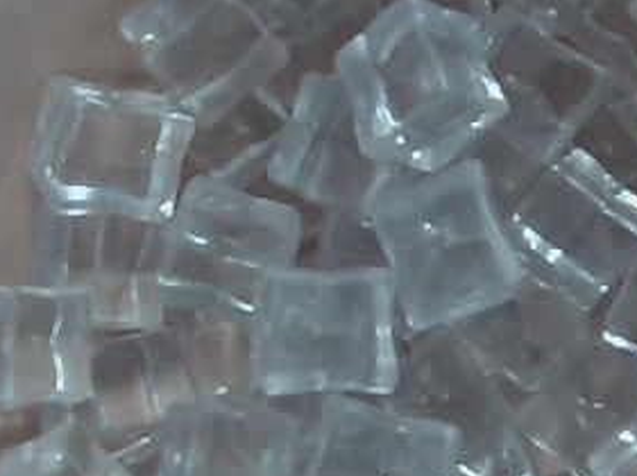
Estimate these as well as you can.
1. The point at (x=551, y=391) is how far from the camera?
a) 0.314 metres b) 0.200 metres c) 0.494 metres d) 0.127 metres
b
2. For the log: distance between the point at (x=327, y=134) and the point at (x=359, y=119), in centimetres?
0.9 centimetres
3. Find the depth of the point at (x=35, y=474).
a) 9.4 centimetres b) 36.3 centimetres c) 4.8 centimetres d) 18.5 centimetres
d
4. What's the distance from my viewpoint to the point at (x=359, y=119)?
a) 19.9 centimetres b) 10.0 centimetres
a
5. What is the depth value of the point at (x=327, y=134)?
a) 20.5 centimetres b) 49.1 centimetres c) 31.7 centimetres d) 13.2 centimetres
a
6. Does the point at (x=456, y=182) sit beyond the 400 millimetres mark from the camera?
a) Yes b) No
b
